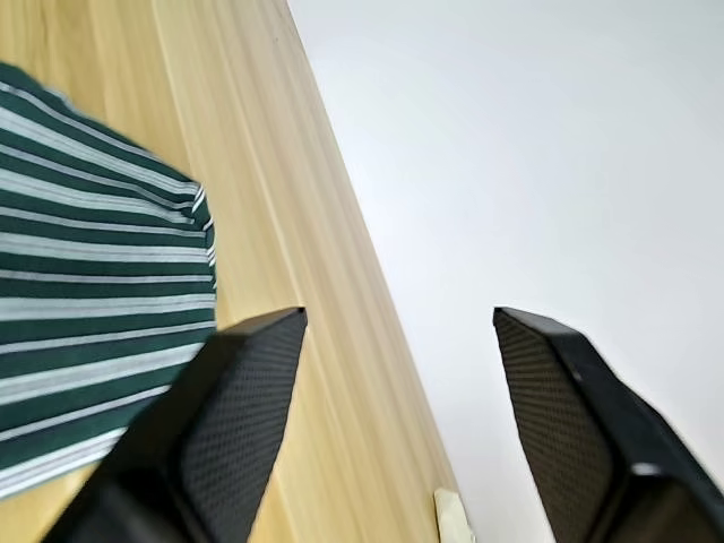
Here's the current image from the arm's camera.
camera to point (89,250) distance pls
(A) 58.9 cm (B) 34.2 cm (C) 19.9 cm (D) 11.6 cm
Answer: (C)
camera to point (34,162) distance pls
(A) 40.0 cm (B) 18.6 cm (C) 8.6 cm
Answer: (B)
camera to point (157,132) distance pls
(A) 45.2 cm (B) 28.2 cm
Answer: (B)
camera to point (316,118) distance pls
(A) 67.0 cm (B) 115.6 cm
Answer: (A)
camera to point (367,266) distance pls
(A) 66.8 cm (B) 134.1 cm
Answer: (A)
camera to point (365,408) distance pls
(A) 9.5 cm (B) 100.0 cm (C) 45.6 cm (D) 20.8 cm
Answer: (C)
